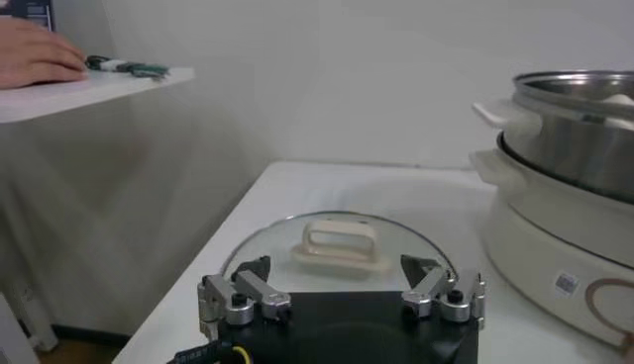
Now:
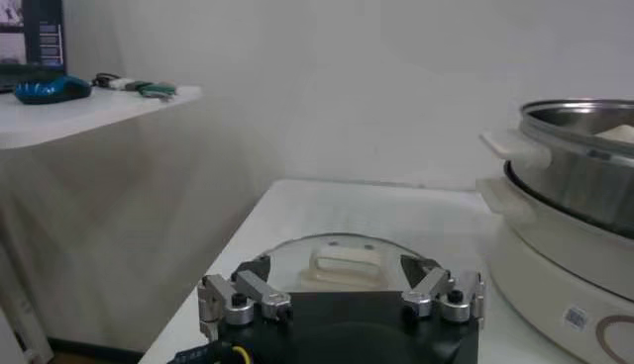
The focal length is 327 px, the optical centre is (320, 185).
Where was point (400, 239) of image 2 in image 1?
[395, 216]
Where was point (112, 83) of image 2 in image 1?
[103, 65]
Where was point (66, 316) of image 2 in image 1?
[69, 302]
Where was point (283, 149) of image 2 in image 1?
[279, 131]
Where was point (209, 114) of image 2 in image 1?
[203, 97]
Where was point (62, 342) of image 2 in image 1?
[67, 329]
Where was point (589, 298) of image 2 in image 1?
[579, 263]
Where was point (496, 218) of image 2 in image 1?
[491, 193]
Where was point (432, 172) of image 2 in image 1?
[428, 152]
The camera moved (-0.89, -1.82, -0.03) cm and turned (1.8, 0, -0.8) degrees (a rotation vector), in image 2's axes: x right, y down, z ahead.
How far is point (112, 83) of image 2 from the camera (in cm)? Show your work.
In image 1: (103, 65)
Lens distortion: small
Corrected for the turn = (103, 65) rotated by (-1.8, 0, 0.8) degrees = (107, 74)
Shift in y = 74 - 83 = -9 px, too small to triangulate
Estimated depth: about 55.8 cm
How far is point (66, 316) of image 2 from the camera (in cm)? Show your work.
In image 1: (69, 302)
Lens distortion: small
Corrected for the turn = (69, 302) rotated by (-1.8, 0, 0.8) degrees = (64, 310)
Shift in y = 310 - 316 = -6 px, too small to triangulate
Estimated depth: about 107.7 cm
